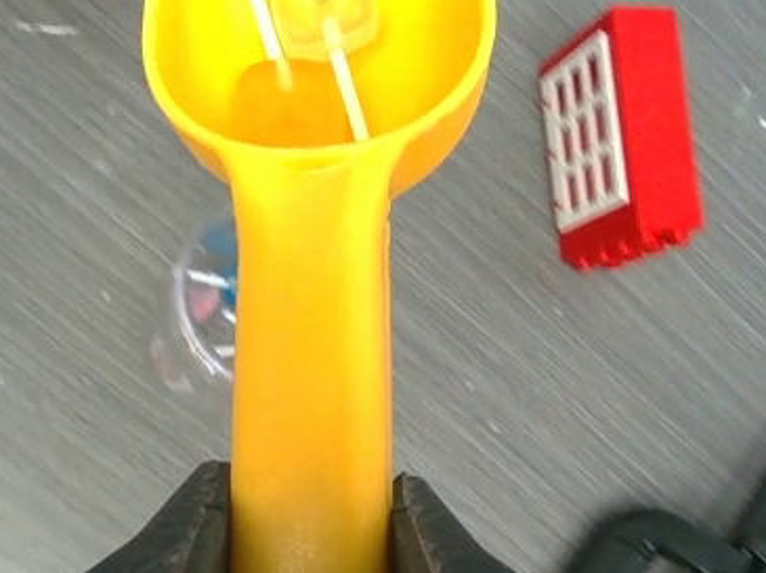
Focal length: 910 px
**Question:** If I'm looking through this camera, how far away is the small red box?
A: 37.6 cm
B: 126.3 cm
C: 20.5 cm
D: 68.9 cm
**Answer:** A

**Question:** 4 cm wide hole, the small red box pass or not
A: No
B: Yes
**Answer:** A

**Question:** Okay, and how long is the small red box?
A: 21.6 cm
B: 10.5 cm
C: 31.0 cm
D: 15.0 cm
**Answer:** B

